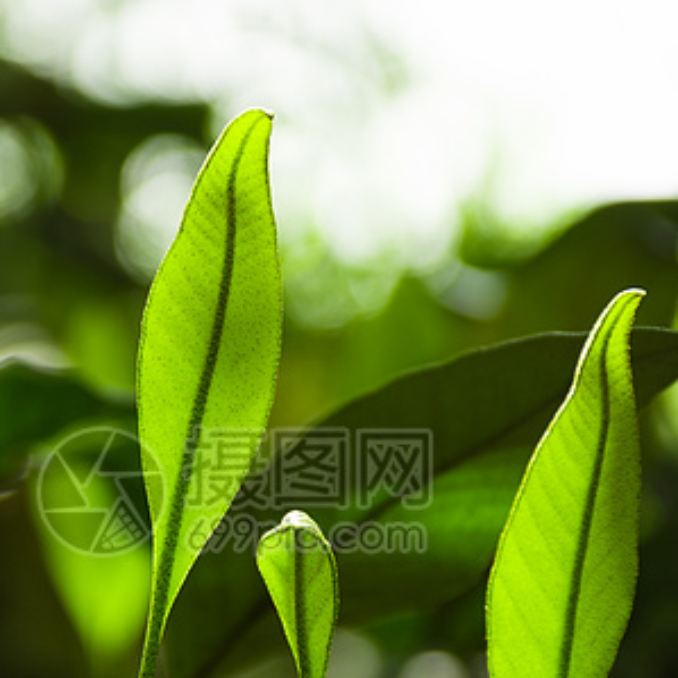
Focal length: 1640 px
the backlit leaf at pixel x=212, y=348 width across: 1.3 centimeters
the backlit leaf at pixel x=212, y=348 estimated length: 5.1 centimeters
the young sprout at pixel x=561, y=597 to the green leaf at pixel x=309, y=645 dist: 2.6 centimeters
